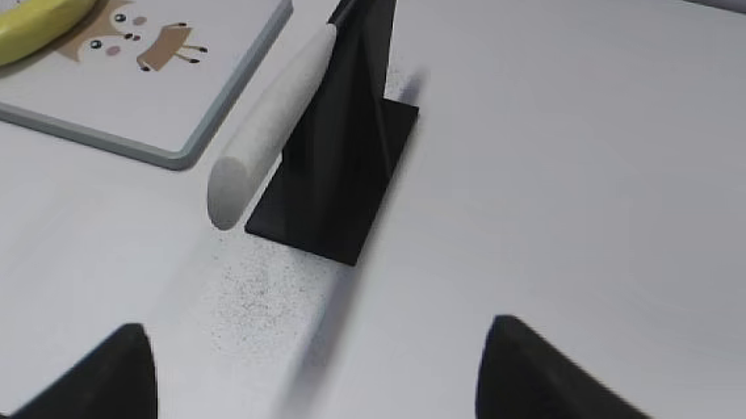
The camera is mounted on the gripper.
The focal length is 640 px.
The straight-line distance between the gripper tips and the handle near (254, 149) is 16.5 centimeters.
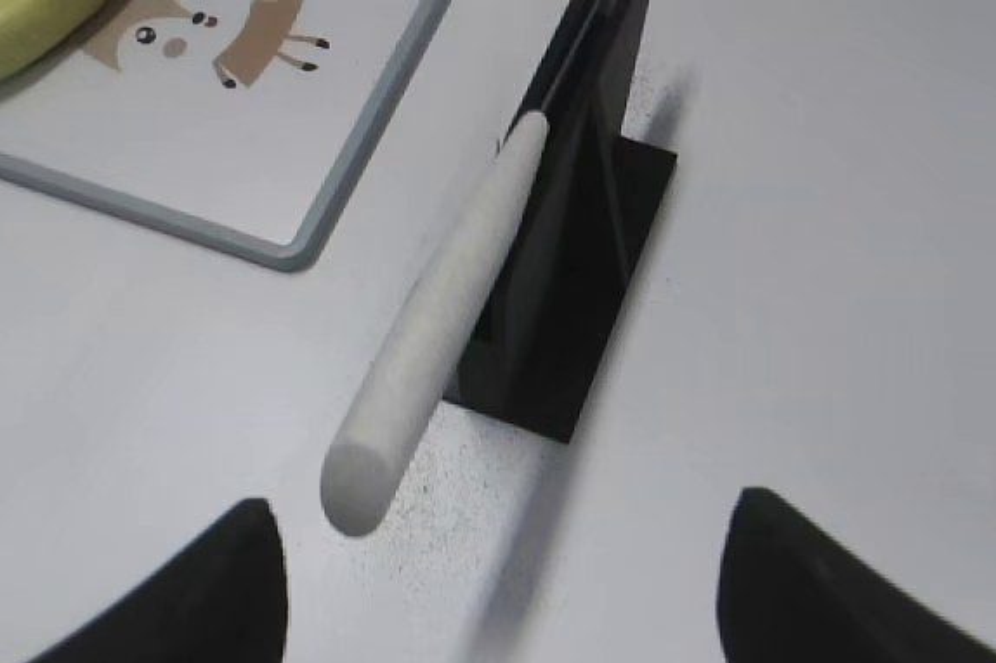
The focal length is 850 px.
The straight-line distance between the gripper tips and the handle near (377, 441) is 8.5 centimeters.
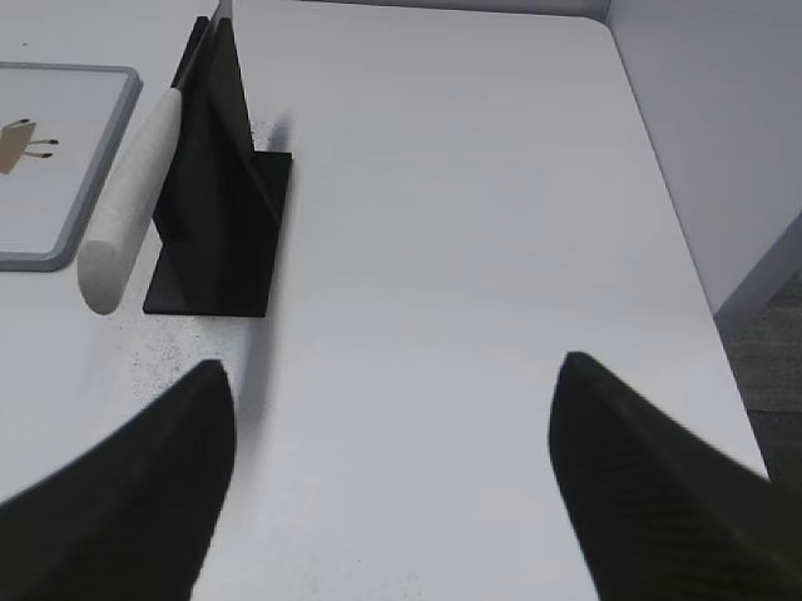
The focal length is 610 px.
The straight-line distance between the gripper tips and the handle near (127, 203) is 19.3 centimeters.
